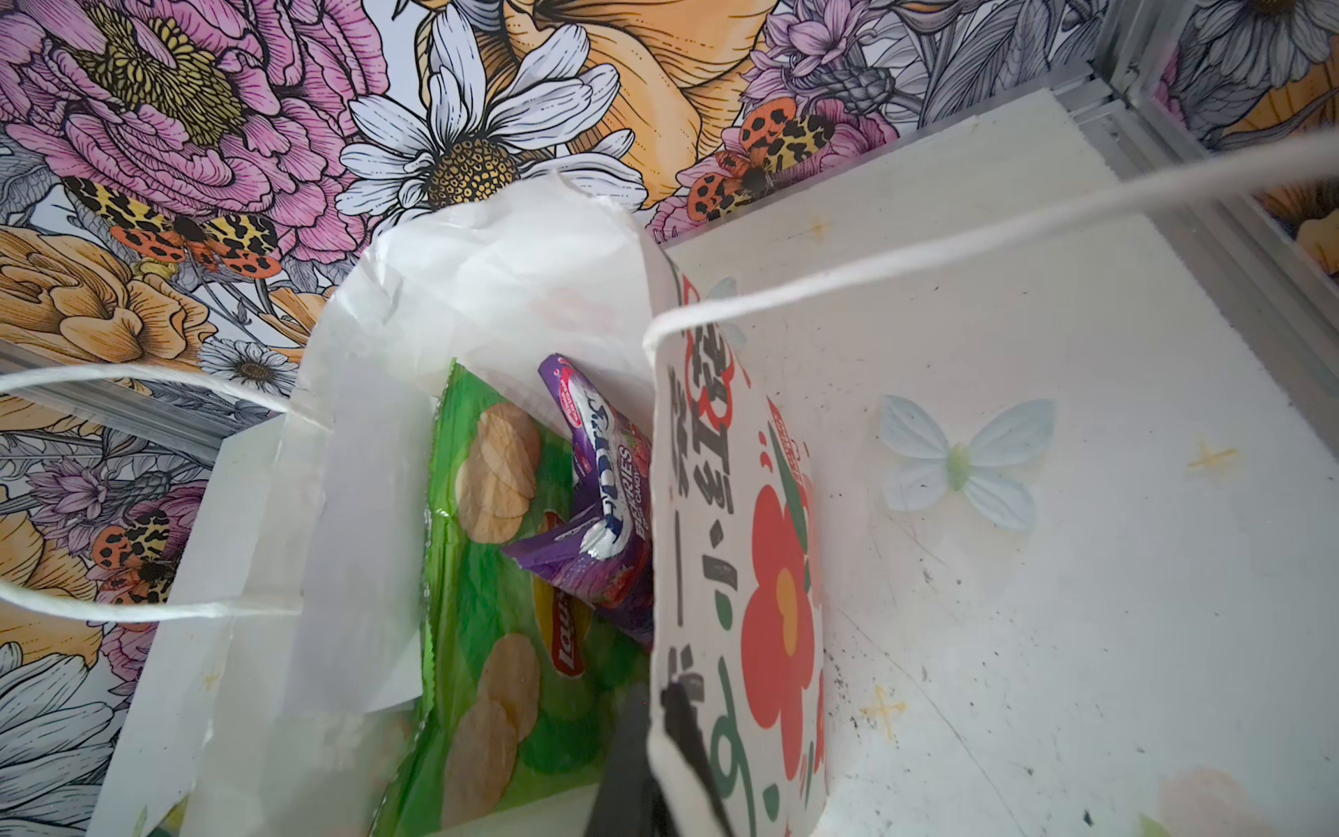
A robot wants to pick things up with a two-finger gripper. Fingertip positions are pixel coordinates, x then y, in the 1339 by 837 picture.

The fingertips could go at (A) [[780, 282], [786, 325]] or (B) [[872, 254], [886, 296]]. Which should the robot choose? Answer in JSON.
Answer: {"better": "B", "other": "off_balance"}

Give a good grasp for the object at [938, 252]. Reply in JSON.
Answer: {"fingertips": [[864, 306], [921, 229]]}

